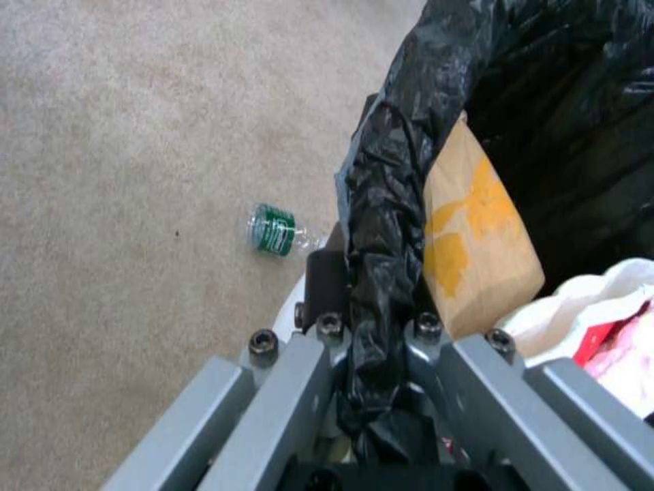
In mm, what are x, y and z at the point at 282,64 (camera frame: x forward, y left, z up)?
(839, 109, 341)

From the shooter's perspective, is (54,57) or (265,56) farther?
(265,56)

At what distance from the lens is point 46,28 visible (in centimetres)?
57.2

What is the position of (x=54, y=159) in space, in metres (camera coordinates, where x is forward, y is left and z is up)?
(0.484, 0.399, 0.093)

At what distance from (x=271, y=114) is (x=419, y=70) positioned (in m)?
0.68

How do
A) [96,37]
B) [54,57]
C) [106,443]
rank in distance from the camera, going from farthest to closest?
1. [96,37]
2. [54,57]
3. [106,443]

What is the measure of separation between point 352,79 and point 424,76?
91.7 centimetres

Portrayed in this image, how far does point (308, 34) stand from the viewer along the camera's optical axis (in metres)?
0.96

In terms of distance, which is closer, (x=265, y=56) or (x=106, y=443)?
(x=106, y=443)

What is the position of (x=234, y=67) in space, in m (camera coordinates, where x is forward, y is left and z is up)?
(0.750, 0.205, 0.299)

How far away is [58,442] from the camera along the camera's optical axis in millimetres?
359

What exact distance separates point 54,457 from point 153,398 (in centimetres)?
10.0

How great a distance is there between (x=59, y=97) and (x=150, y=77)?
0.15 metres

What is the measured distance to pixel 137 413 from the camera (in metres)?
0.40

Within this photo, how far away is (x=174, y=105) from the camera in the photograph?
626 mm

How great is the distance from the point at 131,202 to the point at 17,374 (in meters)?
0.22

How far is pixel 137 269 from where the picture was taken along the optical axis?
1.549 feet

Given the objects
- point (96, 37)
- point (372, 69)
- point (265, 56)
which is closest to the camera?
point (96, 37)

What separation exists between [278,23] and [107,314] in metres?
0.73

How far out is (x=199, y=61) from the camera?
27.85 inches

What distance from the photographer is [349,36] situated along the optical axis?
3.509ft

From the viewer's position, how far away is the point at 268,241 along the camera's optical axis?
1.752 feet

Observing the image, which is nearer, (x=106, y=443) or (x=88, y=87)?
(x=106, y=443)
